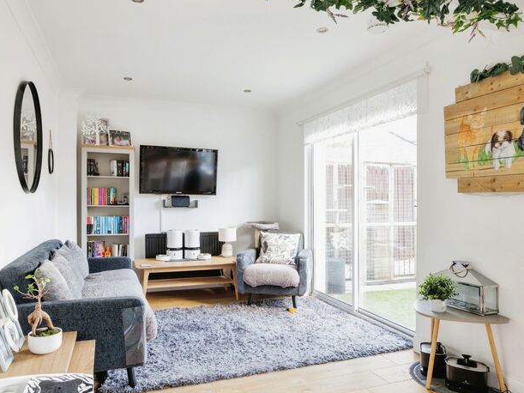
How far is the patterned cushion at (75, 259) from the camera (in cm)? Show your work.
Edges: (64, 243), (89, 272)
Physical span ≈ 35.0 cm
Span in the image = √((89 − 64)² + (272 − 243)²) = 38 px
Focal length ≈ 390 px
Depth = focal length × physical span / span in the image = 390 × 35.0 / 38 = 359.2 cm
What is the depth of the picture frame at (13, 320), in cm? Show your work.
Edges: (2, 290), (18, 352)
Physical span ≈ 31.6 cm
Span in the image = √((18 − 2)² + (352 − 290)²) = 64 px
Depth = focal length × physical span / span in the image = 390 × 31.6 / 64 = 192.6 cm
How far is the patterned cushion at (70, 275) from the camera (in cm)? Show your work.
Edges: (56, 251), (81, 296)
Physical span ≈ 36.6 cm
Span in the image = √((81 − 56)² + (296 − 251)²) = 51 px
Depth = focal length × physical span / span in the image = 390 × 36.6 / 51 = 279.9 cm
